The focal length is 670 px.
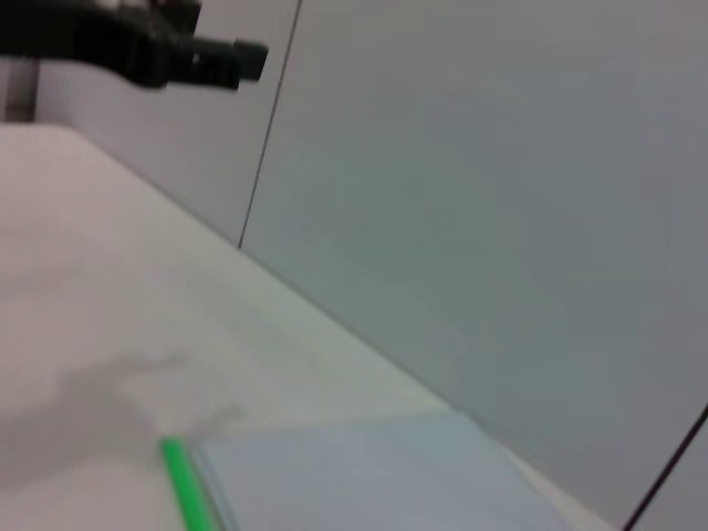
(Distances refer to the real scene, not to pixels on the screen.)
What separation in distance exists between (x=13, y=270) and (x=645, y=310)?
449 mm

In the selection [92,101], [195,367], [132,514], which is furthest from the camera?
[92,101]

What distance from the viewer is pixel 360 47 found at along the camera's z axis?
535 millimetres

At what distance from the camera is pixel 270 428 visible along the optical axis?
441 millimetres

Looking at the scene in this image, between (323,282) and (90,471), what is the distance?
27.1 cm

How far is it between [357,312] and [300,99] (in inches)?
7.58

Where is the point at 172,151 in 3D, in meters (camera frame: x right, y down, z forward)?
(-0.200, -0.123, 0.711)

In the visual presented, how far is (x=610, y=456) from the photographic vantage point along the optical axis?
0.44 meters

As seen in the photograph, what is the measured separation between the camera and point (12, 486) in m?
0.35

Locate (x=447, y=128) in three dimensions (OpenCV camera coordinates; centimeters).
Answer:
(6.2, -9.9, 48.1)

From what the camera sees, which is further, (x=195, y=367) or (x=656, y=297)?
(x=195, y=367)

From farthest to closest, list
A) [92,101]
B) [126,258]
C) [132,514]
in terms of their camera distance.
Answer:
[92,101] → [126,258] → [132,514]

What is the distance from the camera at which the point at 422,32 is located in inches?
19.44

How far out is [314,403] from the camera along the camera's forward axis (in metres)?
0.48

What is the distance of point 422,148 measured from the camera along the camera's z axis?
0.50 m

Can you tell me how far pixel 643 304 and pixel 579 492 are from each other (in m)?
0.15

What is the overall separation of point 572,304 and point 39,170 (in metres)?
0.54

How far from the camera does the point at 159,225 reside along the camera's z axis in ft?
2.15

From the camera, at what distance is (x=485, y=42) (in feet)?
1.50

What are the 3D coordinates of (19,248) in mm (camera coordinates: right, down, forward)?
(-275, -15, 543)

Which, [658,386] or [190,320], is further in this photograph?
[190,320]

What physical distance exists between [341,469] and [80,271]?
0.888 feet

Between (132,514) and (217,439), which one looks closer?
(132,514)
